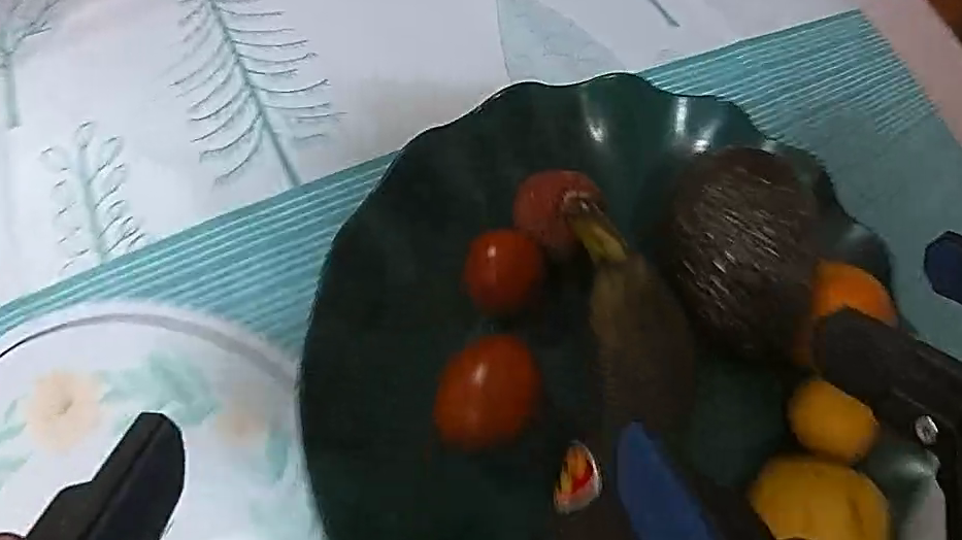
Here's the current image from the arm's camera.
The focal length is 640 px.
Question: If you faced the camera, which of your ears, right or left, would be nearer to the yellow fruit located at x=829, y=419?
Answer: left

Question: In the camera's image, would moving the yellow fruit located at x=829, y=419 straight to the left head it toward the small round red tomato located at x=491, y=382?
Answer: yes

